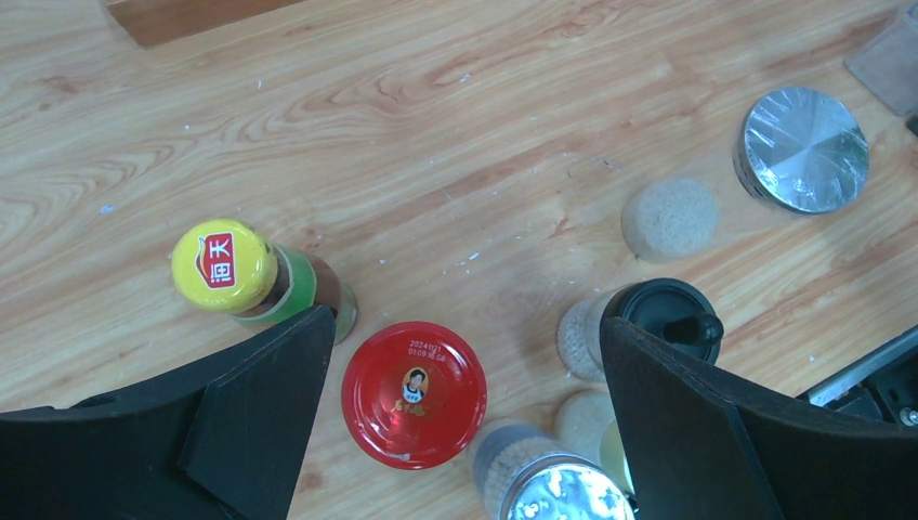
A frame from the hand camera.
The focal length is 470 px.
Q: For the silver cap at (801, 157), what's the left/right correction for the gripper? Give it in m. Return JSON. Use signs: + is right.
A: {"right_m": 0.166}
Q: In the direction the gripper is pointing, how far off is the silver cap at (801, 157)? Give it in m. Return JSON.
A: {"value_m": 0.111}
